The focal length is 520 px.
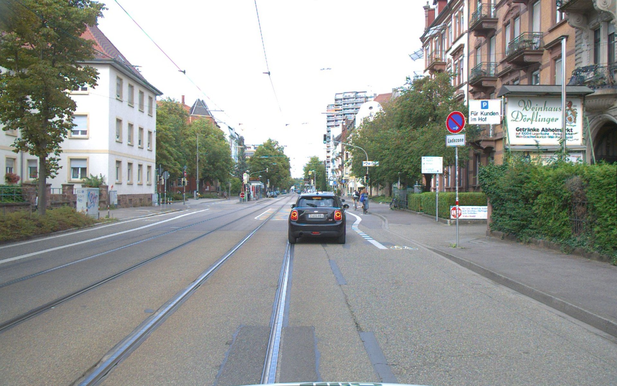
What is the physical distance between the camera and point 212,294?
7.67 metres

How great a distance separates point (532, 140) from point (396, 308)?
1210 centimetres

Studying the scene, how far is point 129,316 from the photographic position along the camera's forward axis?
6296 millimetres

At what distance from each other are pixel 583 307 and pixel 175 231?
639 inches

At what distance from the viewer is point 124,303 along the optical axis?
6990 mm

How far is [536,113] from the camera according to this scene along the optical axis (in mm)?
16862

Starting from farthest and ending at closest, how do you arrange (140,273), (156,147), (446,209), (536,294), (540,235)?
(156,147)
(446,209)
(540,235)
(140,273)
(536,294)

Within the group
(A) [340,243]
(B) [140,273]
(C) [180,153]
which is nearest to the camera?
(B) [140,273]

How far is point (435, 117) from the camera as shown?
1405 inches

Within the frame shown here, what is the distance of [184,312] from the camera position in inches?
260

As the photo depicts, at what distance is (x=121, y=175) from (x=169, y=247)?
28.0 m

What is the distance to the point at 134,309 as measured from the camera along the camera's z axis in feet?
21.7

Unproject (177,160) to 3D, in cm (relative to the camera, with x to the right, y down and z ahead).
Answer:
(-1975, -402, 7532)

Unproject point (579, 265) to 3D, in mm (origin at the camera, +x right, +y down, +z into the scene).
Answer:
(5294, 1432, 10339)

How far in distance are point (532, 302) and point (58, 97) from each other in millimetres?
17664

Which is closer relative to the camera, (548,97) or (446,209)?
(548,97)

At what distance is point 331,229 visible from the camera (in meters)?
14.8

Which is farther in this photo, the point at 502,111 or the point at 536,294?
the point at 502,111

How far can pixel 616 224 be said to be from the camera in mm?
10514

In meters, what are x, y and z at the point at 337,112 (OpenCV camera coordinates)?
(2.27, -6.87, 48.53)

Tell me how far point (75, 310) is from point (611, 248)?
9991 millimetres

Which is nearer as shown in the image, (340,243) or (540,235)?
(540,235)

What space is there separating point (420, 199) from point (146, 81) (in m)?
29.8
